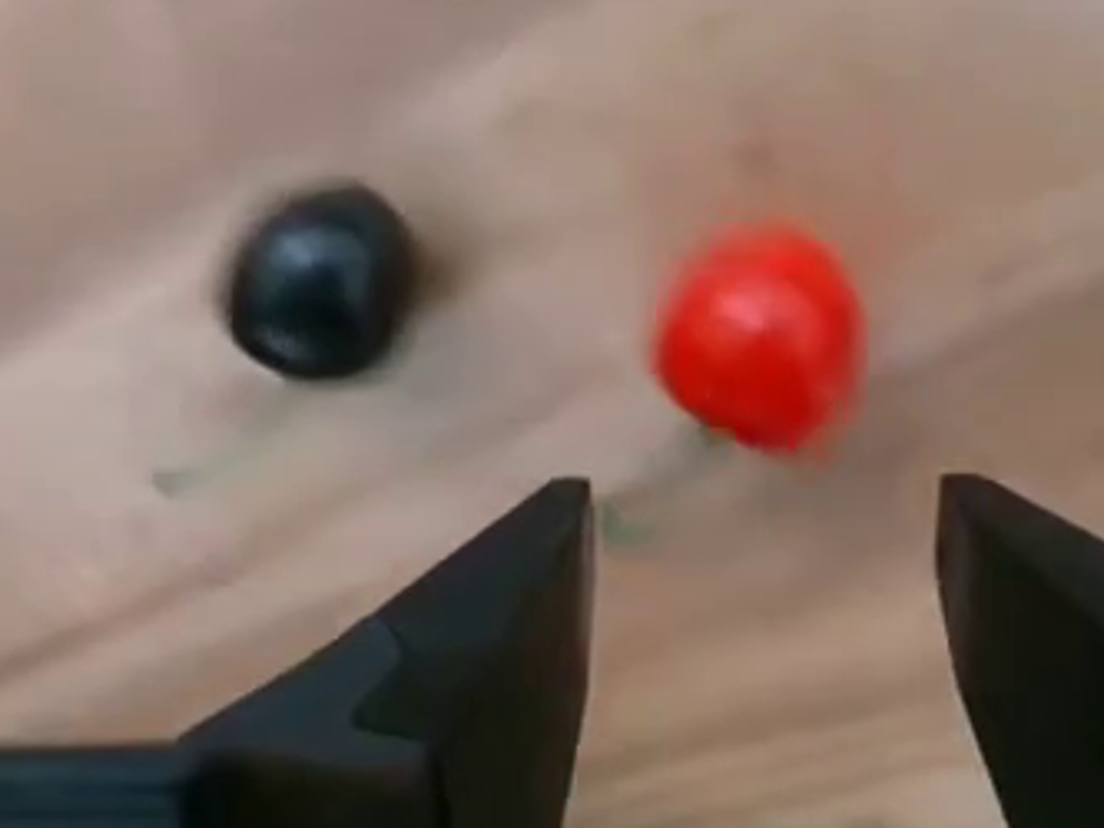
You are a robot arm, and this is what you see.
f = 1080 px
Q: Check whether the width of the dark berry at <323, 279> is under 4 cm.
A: yes
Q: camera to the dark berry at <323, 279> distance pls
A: Roughly 12.6 cm.
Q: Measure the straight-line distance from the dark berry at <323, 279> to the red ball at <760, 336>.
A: I'd say 5.2 cm.
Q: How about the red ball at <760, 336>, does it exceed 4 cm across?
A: no
